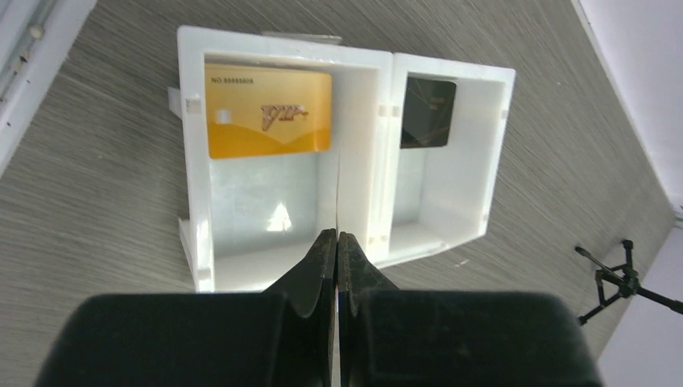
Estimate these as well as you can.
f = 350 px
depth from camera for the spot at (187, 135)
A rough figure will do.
0.17 metres
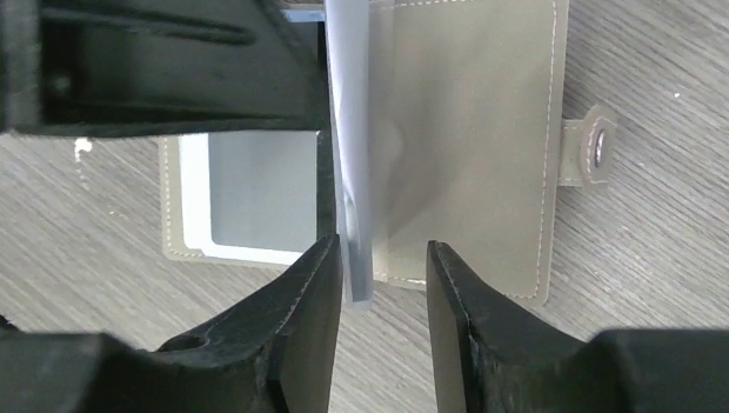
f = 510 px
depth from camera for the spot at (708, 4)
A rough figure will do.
0.16 metres
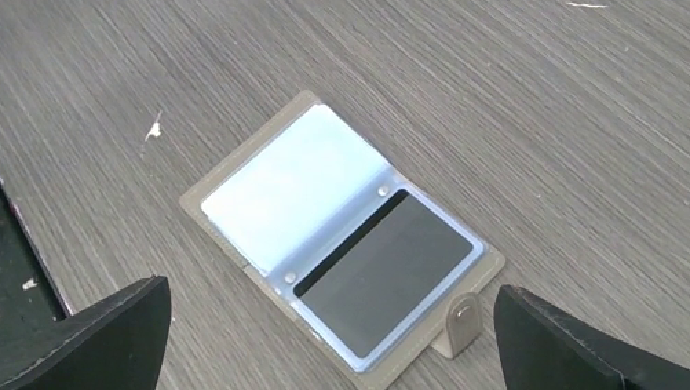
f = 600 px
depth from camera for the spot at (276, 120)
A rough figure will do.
0.36 metres
